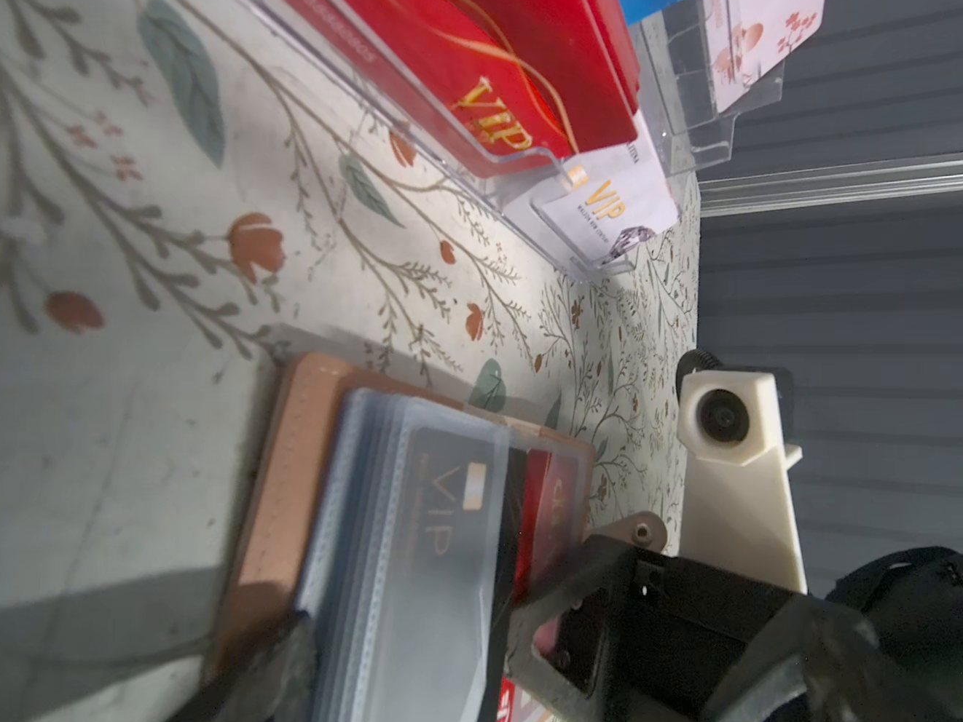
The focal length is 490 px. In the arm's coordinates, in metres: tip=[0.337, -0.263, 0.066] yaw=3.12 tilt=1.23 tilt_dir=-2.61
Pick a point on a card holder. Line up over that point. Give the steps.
Card holder: pixel (268, 517)
Spot straight below the gripper: (400, 610)
Gap right in the image ≈ -0.021 m
Gap up in the image ≈ 0.023 m
Image right, in the arm's axes = (cos(yaw), sin(yaw)) = (cos(3.12), sin(3.12)) = (-1.000, 0.022)
Image up, in the arm's axes = (-sin(yaw), cos(yaw)) = (-0.022, -1.000)
Move = gap right × image right + gap up × image up = -0.021 × (-1.000, 0.022) + 0.023 × (-0.022, -1.000) = (0.020, -0.023) m
Goal = tip + move = (0.337, -0.263) + (0.020, -0.023) = (0.357, -0.286) m
Distance to move = √(0.020² + (-0.023)²) = 0.030 m
Lined up before the move (within 0.02 m)? 0.030 ≥ 0.02, so no
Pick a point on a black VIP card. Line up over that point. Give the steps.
Black VIP card: pixel (446, 517)
Spot straight below the gripper: (400, 610)
Gap right in the image ≈ 0.017 m
Gap up in the image ≈ 0.015 m
Image right, in the arm's axes = (cos(yaw), sin(yaw)) = (cos(3.12), sin(3.12)) = (-1.000, 0.022)
Image up, in the arm's axes = (-sin(yaw), cos(yaw)) = (-0.022, -1.000)
Move = gap right × image right + gap up × image up = 0.017 × (-1.000, 0.022) + 0.015 × (-0.022, -1.000) = (-0.017, -0.015) m
Goal = tip + move = (0.337, -0.263) + (-0.017, -0.015) = (0.320, -0.278) m
Distance to move = √((-0.017)² + (-0.015)²) = 0.023 m
Lined up before the move (within 0.02 m)? 0.023 ≥ 0.02, so no
